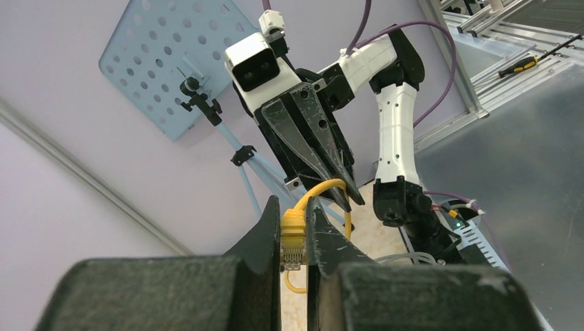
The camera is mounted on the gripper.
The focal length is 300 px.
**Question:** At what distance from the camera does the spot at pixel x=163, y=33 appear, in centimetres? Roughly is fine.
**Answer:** Roughly 65 centimetres.

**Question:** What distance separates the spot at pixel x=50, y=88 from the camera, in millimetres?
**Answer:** 771 millimetres or so.

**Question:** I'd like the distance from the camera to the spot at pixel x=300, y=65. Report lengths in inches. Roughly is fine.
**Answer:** Estimated at 28 inches.

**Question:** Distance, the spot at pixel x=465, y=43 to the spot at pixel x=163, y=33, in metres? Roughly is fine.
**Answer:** My estimate is 1.01 metres.

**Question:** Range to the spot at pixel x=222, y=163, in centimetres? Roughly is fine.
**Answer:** Close to 88 centimetres.

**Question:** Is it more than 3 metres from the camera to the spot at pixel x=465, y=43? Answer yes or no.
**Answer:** No

